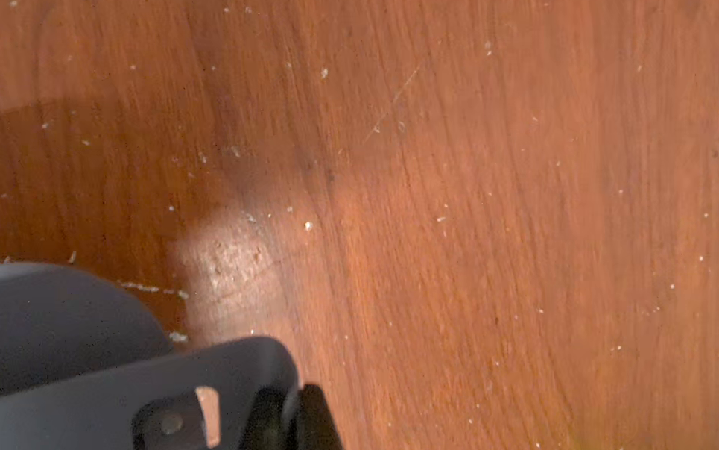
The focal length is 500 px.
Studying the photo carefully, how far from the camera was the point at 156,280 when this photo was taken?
13.6 cm

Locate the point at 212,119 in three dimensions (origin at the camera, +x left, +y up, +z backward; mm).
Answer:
(40, 26, -129)

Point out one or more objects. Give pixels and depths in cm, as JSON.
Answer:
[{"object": "wooden table", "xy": [452, 0], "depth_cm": 15.1}]

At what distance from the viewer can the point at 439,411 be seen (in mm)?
195

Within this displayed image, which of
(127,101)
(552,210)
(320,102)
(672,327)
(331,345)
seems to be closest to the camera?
(127,101)

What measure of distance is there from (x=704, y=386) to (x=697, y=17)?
0.15 m

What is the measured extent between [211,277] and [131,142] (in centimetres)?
4.2

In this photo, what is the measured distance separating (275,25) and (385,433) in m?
0.13

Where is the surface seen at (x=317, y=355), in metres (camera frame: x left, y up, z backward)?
(0.015, -0.037, -0.166)

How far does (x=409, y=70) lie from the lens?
0.15 meters

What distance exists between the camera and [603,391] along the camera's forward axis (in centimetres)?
23.2

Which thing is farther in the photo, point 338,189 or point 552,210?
point 552,210

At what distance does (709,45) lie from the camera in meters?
0.21

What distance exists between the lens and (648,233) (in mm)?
219

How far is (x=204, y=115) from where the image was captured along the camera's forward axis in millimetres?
128

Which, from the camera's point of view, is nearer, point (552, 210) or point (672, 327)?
point (552, 210)

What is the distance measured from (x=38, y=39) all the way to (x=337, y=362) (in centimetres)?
12.3

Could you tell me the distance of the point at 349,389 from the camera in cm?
17.6
